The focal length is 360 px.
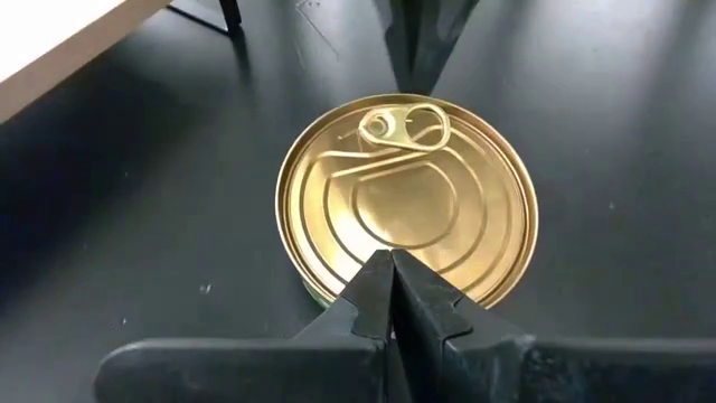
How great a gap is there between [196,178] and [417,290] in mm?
114

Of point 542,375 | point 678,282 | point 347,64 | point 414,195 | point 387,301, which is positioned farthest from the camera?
point 347,64

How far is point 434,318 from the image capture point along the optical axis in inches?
2.59

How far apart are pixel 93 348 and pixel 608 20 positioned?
305mm

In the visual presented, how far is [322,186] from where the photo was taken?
4.87 inches

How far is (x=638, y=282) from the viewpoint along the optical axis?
0.14 m

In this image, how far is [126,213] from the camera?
0.469 ft

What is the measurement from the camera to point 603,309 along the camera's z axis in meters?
0.13

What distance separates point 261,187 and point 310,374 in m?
0.12

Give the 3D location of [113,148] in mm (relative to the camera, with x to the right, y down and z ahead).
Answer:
(-108, -25, 157)

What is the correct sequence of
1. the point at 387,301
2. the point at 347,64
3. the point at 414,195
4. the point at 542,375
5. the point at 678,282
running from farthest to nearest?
the point at 347,64
the point at 678,282
the point at 414,195
the point at 387,301
the point at 542,375

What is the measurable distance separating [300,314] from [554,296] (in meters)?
0.09

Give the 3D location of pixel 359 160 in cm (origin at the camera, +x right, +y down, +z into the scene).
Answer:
(0.0, -1.5, 12.6)

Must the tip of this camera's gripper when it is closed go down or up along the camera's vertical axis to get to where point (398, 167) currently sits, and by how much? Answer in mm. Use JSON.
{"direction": "up", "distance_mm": 32}

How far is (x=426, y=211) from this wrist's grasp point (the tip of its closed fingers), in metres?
0.02

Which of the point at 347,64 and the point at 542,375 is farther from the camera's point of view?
the point at 347,64

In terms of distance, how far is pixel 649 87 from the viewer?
19.2 centimetres

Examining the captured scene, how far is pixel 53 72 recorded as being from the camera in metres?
0.13

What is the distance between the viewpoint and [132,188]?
0.486 feet

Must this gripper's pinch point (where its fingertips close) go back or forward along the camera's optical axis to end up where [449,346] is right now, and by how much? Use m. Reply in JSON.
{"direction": "back", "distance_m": 0.052}

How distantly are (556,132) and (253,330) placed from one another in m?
0.16

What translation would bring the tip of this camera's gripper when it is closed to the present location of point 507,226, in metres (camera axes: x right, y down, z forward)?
(0.036, -0.012, 0.005)

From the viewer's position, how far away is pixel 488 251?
113 millimetres

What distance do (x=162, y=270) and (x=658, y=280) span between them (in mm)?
191

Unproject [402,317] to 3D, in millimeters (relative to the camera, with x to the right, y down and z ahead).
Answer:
(10, 27, 87)

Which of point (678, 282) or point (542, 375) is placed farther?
point (678, 282)

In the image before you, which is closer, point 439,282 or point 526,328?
point 439,282
